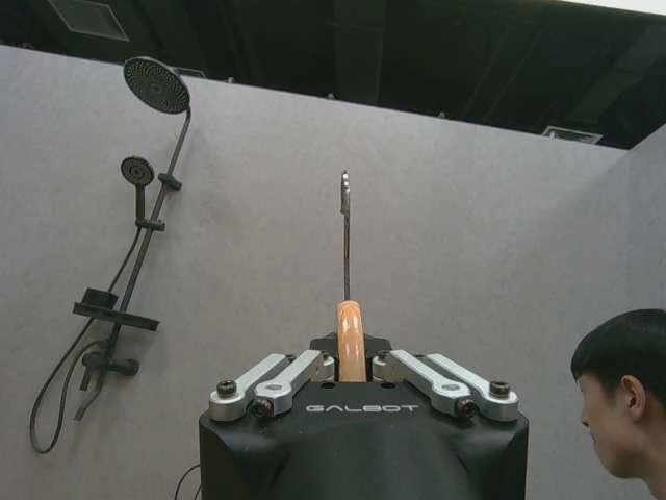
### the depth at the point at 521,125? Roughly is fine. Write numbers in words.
Four hundred five centimetres.

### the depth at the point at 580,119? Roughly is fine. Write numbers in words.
Three hundred eighty-nine centimetres.

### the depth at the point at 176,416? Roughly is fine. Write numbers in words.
One hundred forty-three centimetres.

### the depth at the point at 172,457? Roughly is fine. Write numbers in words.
One hundred thirty-nine centimetres.

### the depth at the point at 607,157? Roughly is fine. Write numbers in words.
One hundred sixty-six centimetres.

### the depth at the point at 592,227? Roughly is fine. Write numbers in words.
One hundred fifty-eight centimetres.

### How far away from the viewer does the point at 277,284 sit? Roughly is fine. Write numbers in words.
One hundred fifty-five centimetres.

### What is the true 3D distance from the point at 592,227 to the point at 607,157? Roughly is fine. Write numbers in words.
Thirty-two centimetres.

